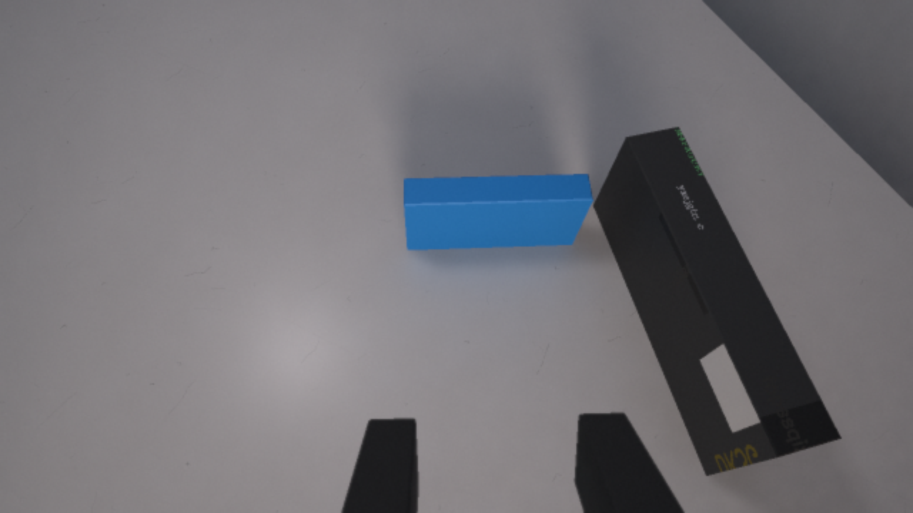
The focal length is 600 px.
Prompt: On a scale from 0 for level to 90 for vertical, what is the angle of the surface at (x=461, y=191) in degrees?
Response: 0°

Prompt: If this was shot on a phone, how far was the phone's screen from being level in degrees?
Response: 26°

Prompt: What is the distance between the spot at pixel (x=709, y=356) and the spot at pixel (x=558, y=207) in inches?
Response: 4 inches

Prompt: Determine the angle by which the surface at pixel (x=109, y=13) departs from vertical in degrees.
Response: 90°

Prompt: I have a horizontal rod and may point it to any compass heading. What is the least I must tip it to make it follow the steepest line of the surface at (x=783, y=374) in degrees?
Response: 0°

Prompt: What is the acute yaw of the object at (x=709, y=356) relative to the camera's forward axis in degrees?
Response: 20°

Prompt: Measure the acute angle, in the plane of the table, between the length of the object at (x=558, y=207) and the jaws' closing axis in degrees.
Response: 2°

